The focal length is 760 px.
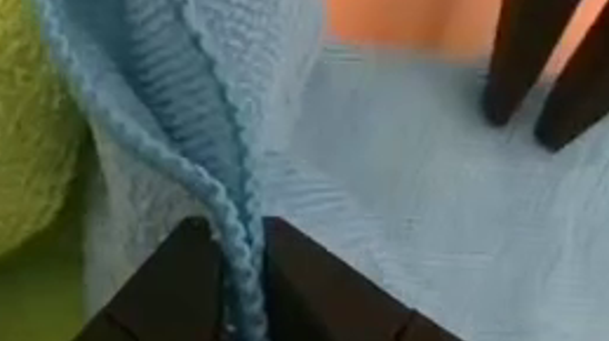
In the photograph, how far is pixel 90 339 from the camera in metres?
0.068

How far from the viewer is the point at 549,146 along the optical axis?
189mm

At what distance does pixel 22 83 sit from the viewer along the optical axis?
11.1 centimetres

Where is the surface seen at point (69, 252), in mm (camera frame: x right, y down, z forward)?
(-42, 15, 132)

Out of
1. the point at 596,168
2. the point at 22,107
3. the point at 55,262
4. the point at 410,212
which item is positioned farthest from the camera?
the point at 596,168

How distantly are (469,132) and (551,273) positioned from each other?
0.123 feet

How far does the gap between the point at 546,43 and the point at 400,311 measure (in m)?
0.113

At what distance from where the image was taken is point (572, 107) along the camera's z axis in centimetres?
18.1

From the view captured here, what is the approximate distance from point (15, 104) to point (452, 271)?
0.352 feet

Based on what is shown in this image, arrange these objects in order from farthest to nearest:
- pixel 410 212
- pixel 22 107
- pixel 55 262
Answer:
1. pixel 410 212
2. pixel 55 262
3. pixel 22 107

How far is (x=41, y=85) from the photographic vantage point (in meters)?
0.113

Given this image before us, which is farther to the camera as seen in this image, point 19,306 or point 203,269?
point 19,306

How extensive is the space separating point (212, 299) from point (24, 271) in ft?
0.214

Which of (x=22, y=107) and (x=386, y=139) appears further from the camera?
(x=386, y=139)

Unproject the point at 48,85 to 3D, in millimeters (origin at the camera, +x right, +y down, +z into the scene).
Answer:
(-40, -13, 114)

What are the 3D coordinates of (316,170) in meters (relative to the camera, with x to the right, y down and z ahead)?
(0.002, 0.000, 0.171)

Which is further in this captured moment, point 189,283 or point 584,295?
point 584,295

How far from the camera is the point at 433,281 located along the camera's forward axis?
0.177m

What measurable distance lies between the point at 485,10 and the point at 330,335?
0.158m

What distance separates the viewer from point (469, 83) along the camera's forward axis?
193 millimetres

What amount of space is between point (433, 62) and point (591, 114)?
0.120 ft

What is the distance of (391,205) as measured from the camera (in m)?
0.176

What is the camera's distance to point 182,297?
0.079 m
